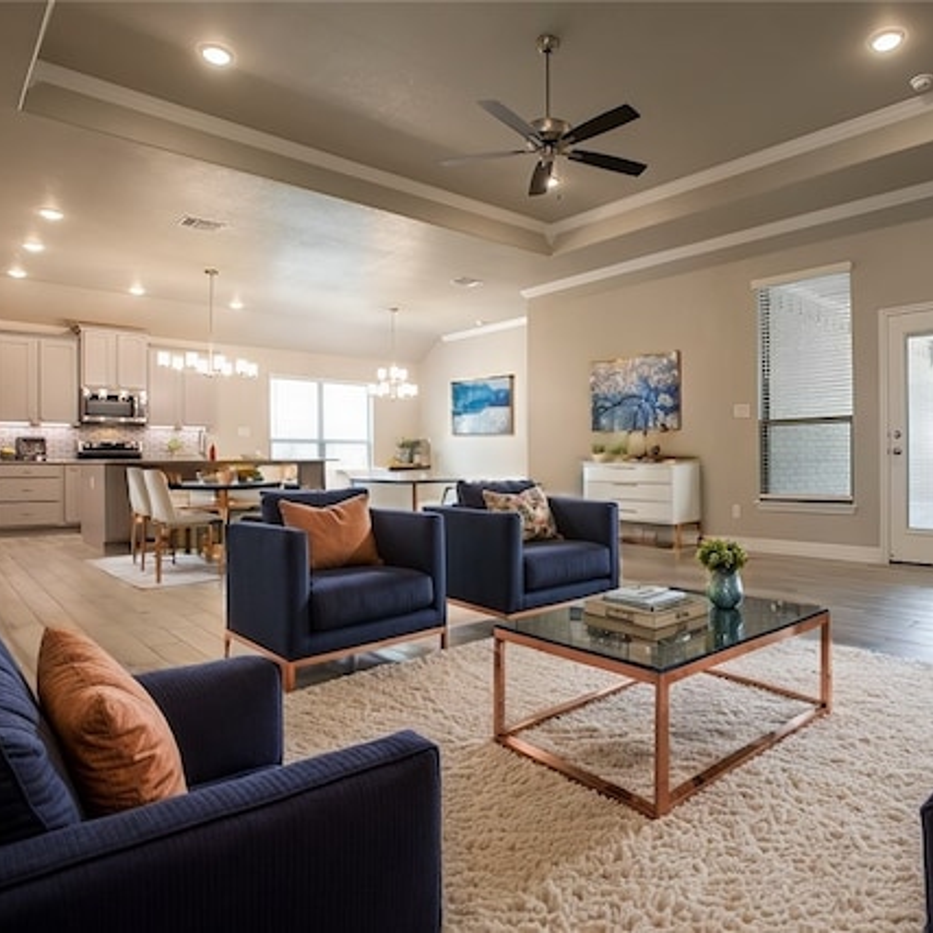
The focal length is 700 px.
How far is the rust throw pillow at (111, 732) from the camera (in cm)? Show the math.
Endpoints: (60, 626), (140, 806)
Physical size ≈ 27.3 cm
Size in pixels = √((140 - 60)² + (806 - 626)²) = 197 px
Distance from the camera = focal length · physical size / size in pixels = 700 · 27.3 / 197 = 97.0 cm
